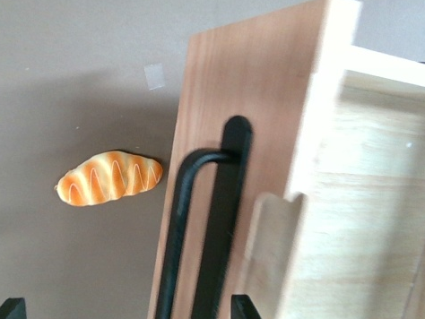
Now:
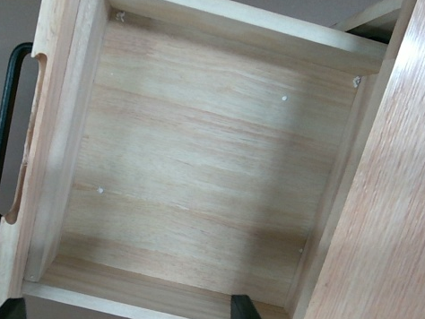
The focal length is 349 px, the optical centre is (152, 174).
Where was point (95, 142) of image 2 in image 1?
hidden
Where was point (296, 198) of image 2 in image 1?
[411, 238]
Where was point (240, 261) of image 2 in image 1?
[365, 311]
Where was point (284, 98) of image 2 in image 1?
[408, 144]
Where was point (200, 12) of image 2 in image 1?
[396, 84]
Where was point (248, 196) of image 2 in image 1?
[373, 248]
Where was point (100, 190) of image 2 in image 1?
hidden
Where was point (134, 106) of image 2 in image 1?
hidden
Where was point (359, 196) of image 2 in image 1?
out of view
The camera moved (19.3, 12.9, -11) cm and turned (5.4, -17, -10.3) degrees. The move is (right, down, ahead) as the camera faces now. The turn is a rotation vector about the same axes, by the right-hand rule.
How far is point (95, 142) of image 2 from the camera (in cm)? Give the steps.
In image 1: hidden, so can't triangulate
Estimated depth ≈ 35.8 cm
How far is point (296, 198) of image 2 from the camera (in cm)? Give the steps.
In image 1: (411, 238)
Lens distortion: small
Corrected for the turn = (411, 238) rotated by (-5.4, 17, 10.3) degrees = (611, 377)
Disparity in x = 611 - 296 = 315 px
Pixels from centre = 611 - 152 = 459 px
Depth = (focal length × move right - pixels from centre × move ahead) / disparity = (349 × 19.3 - 459 × (-11)) / 315 = (6735.7 - (-5049)) / 315 = 11784.7 / 315 = 37.4 cm
